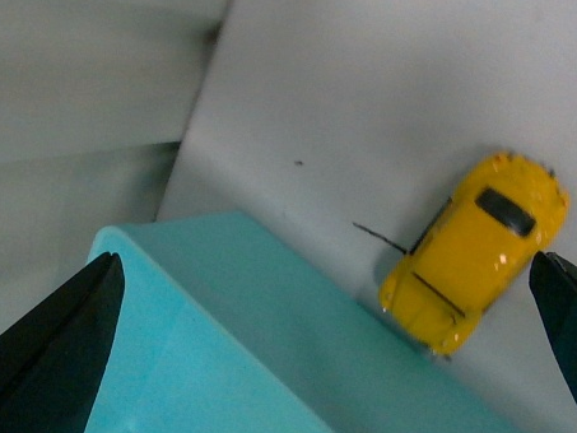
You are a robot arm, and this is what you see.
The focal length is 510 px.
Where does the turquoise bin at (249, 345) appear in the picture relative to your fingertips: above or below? below
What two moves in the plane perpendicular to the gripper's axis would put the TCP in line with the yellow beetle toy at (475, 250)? right 7.8 cm / down 7.7 cm
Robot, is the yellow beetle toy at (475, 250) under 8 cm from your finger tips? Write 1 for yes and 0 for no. 0
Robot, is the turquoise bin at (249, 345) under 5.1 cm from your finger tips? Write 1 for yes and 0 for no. 0
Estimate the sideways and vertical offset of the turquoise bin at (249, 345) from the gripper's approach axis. left 1.9 cm / down 10.5 cm
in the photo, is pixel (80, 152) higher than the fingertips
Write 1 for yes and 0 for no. 1
